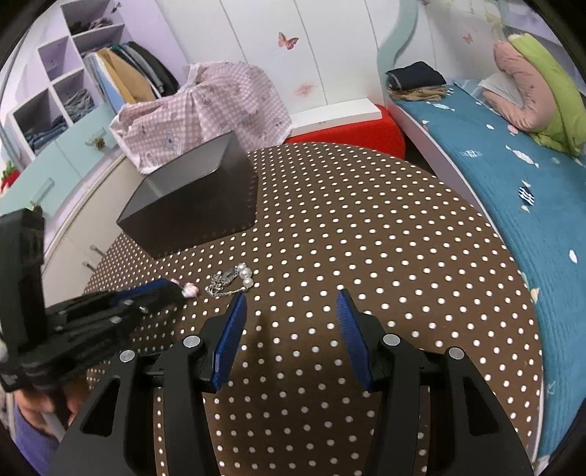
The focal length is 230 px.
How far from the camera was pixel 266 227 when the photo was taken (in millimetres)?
211

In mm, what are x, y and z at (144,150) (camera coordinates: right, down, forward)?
(-613, -401, 769)

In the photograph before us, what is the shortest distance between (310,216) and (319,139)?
3.555 ft

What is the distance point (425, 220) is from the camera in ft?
0.509

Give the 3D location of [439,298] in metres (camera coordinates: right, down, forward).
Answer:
(0.095, 0.034, 0.117)

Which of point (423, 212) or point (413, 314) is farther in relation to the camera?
point (423, 212)

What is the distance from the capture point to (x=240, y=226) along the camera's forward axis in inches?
8.39

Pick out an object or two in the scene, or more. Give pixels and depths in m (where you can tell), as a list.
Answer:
- pink checked cloth (204, 109): 0.654 m
- round brown dotted table (365, 238): 0.165 m
- open dark grey box (189, 205): 0.188 m
- charm (189, 290): 0.183 m
- blue bed (513, 176)

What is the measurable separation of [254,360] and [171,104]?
2.829 ft

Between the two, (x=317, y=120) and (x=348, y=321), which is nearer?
(x=348, y=321)

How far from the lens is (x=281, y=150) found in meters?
0.300

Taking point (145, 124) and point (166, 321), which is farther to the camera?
point (145, 124)

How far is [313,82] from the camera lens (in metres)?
1.153

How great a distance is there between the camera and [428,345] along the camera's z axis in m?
0.103

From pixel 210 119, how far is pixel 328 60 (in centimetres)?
92.6

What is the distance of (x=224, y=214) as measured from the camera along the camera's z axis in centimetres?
20.1

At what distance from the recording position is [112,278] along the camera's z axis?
0.262 metres

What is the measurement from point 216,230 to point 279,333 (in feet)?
0.401
